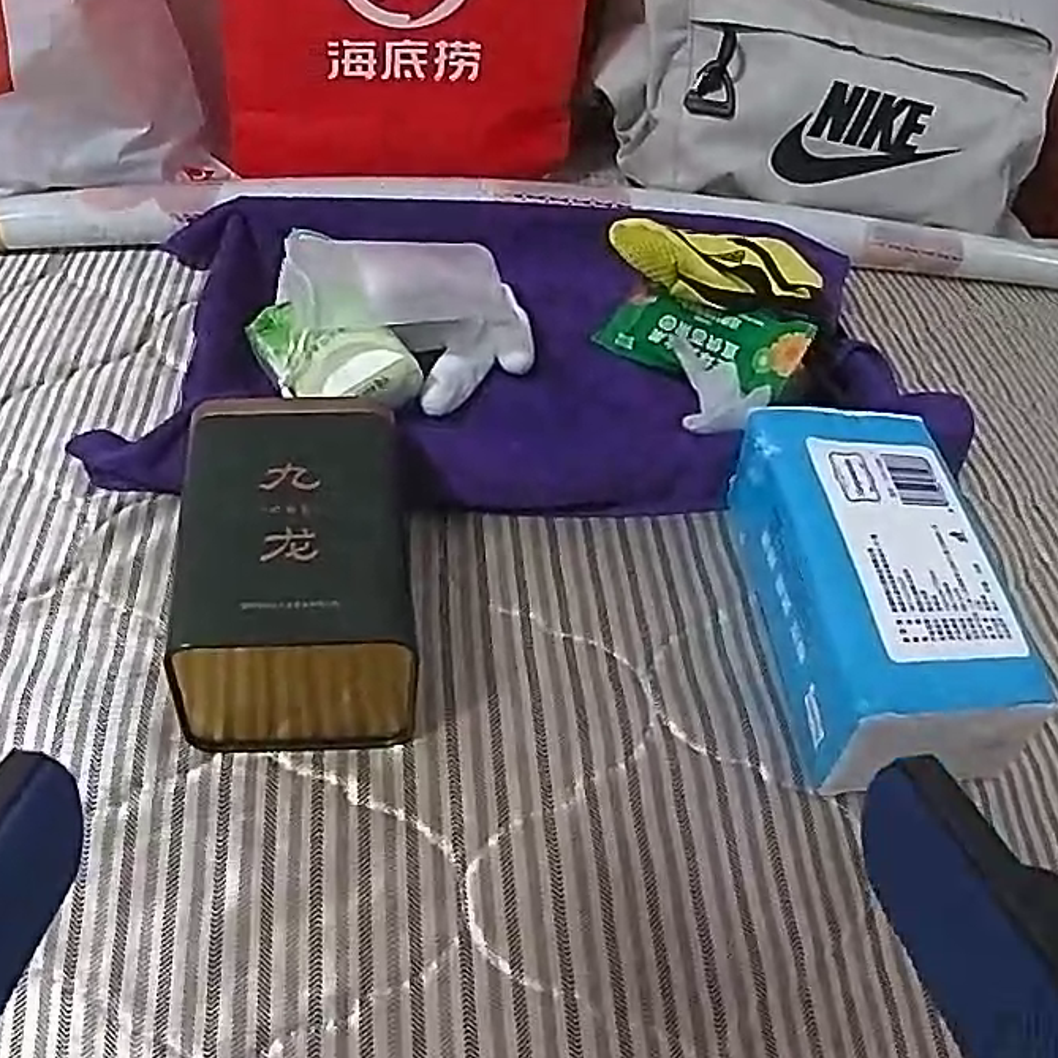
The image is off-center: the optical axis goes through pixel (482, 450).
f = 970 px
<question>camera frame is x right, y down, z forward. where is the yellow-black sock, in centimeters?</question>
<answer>(11.8, -10.9, 45.1)</answer>
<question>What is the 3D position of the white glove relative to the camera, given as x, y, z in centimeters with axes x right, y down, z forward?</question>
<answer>(0.4, -6.7, 46.6)</answer>
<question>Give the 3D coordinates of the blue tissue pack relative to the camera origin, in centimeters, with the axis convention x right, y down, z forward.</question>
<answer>(14.9, 3.9, 32.8)</answer>
